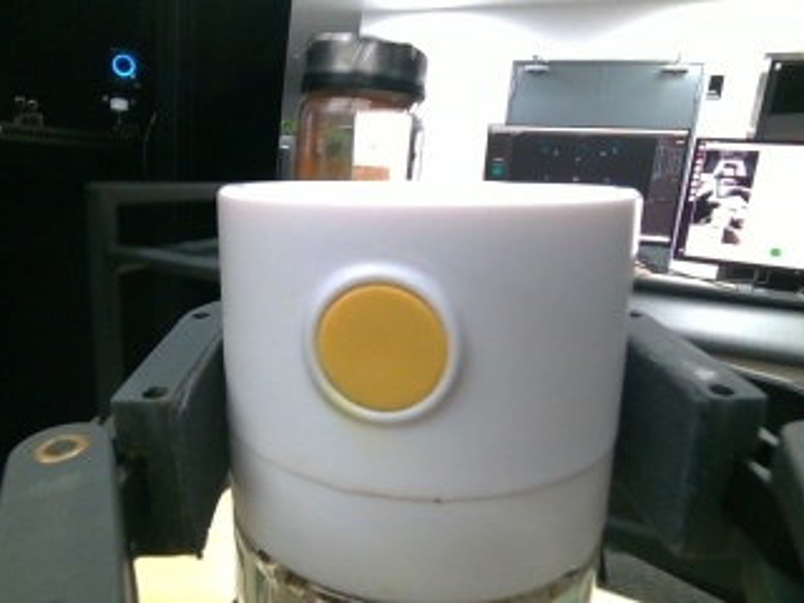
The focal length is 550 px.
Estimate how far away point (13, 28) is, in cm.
123.3
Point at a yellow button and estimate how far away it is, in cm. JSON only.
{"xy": [383, 332], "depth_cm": 5.9}
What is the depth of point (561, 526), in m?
0.067
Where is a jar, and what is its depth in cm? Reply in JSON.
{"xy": [363, 79], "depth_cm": 23.0}
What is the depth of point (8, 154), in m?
1.239
